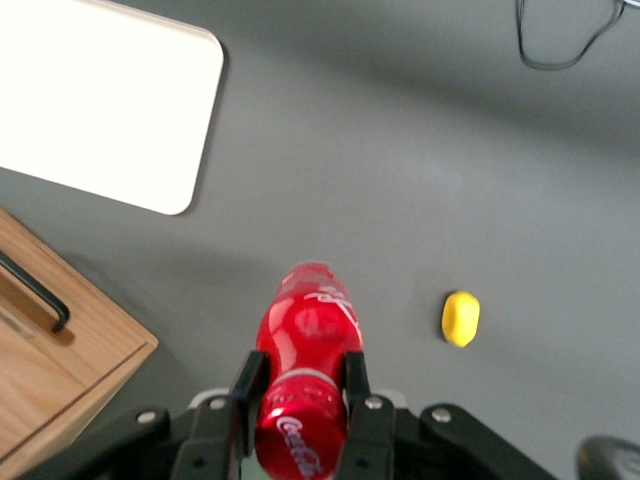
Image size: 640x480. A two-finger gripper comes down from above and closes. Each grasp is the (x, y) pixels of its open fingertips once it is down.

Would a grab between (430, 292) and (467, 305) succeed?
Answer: No

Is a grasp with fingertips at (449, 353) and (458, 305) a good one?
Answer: No

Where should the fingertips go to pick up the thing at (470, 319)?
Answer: [[443, 341], [470, 291]]

